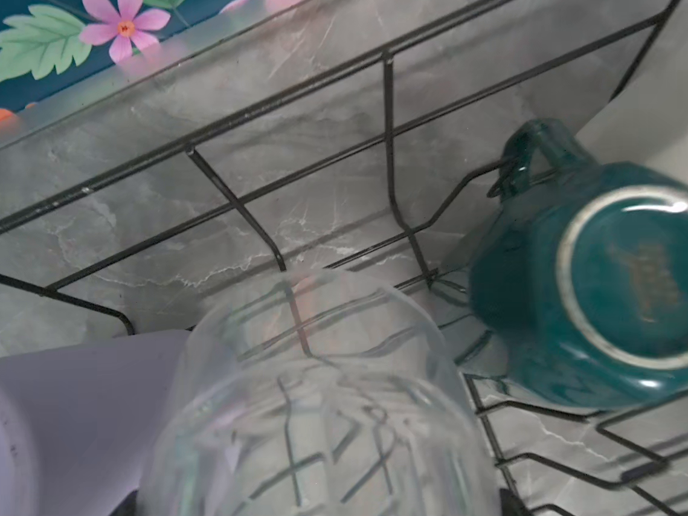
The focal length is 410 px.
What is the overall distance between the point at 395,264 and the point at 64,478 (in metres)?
0.195

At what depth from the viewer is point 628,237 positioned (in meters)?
0.114

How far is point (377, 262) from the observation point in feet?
0.854

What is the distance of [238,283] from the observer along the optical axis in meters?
0.264

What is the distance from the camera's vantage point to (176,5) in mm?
303

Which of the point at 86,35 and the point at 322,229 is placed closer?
the point at 322,229

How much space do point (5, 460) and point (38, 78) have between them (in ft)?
0.995

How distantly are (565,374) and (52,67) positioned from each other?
37.4 cm

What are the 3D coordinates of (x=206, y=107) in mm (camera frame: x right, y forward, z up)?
(-99, 289, 99)

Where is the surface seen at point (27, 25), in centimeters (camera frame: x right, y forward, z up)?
(-21.3, 27.0, 14.5)

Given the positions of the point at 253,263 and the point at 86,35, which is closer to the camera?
the point at 253,263

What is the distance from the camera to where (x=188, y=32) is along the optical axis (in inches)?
12.59

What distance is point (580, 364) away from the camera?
0.368 ft

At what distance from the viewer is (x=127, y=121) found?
29.1cm

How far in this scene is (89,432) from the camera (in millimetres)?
119

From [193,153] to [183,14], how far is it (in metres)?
0.210

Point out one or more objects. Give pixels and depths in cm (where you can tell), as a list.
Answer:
- clear glass (320, 393)
- teal mug (634, 286): 11.3 cm

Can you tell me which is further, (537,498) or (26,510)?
(537,498)
